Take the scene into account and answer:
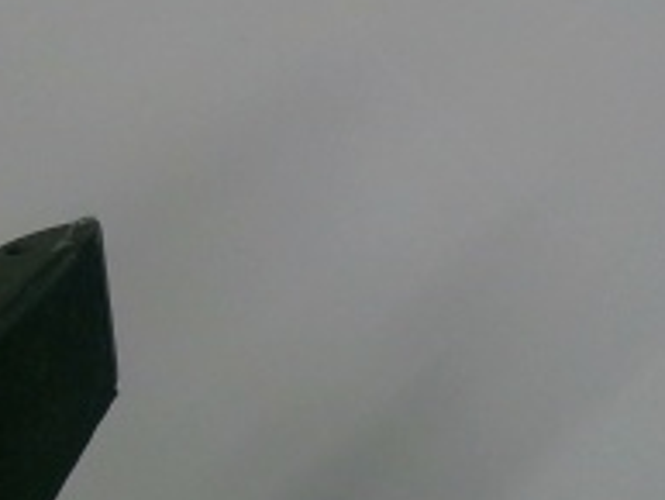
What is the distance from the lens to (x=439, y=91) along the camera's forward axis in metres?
0.216

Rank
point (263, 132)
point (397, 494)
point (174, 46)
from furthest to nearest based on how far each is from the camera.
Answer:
point (174, 46) > point (263, 132) > point (397, 494)

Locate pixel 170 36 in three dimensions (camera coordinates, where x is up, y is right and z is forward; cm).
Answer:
(6.8, -5.1, 23.7)

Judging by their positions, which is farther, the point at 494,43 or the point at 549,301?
the point at 494,43

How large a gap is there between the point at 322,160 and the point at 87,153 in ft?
0.219

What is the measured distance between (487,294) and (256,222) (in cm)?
6.2

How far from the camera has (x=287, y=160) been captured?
0.207 metres

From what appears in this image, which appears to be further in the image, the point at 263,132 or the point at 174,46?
the point at 174,46

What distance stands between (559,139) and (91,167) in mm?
131

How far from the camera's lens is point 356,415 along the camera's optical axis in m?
0.169

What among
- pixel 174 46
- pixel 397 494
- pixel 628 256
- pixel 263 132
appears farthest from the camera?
pixel 174 46

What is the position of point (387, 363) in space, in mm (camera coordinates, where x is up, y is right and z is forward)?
(-26, 13, 175)

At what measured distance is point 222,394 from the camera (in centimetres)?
17.4

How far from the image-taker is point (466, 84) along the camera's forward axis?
217 mm

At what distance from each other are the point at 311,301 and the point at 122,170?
68 millimetres

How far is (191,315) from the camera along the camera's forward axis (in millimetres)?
185

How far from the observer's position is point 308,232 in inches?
7.67

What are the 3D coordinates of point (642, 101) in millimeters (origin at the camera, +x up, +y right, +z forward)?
(43, 89, 209)

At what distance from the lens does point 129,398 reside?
6.92 inches

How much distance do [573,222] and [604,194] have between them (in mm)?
13

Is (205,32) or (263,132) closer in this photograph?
(263,132)

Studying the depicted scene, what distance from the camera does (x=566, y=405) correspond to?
165 mm

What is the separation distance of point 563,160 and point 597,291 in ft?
0.132
